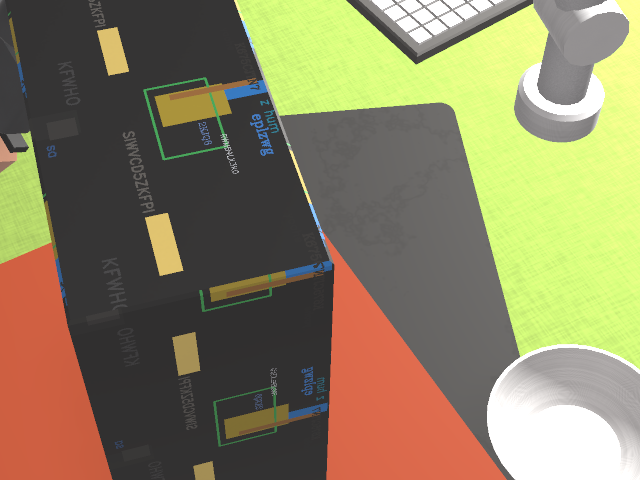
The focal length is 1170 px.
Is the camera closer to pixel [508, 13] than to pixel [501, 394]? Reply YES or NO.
NO
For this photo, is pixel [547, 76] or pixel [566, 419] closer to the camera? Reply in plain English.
The closer one is pixel [566, 419].
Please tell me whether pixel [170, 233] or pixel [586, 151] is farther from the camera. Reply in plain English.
I think pixel [586, 151].
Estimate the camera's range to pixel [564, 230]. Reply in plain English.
Somewhere near 98.8 centimeters.
